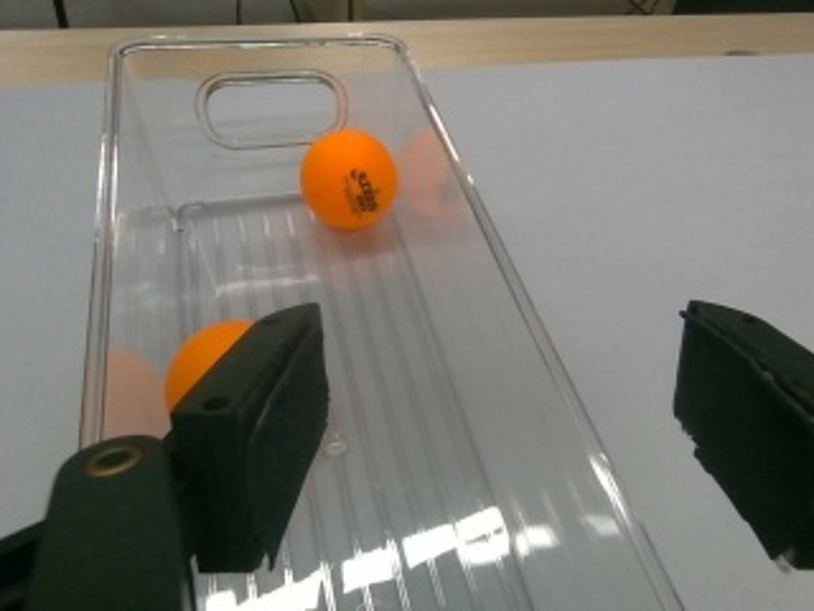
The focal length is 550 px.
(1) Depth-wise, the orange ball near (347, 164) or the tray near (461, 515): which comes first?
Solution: the tray
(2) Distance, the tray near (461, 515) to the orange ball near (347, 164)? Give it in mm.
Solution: 133 millimetres
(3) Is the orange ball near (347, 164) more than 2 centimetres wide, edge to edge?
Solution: yes
